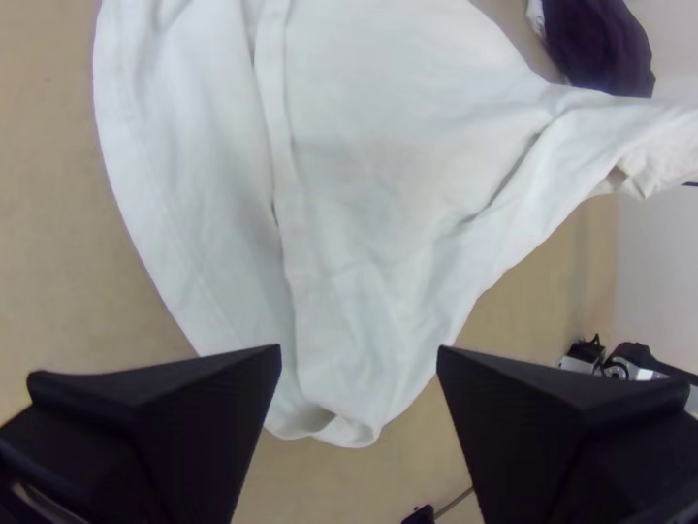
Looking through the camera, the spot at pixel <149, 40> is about 139 millimetres away.
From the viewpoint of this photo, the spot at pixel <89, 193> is 139 millimetres away.
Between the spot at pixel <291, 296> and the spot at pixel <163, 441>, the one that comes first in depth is the spot at pixel <163, 441>.
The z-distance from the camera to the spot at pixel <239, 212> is 183 millimetres.
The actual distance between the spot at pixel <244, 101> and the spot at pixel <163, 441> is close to 183 millimetres.
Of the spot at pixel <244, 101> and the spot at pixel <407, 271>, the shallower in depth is the spot at pixel <244, 101>.
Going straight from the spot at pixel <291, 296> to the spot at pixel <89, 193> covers 138 millimetres.
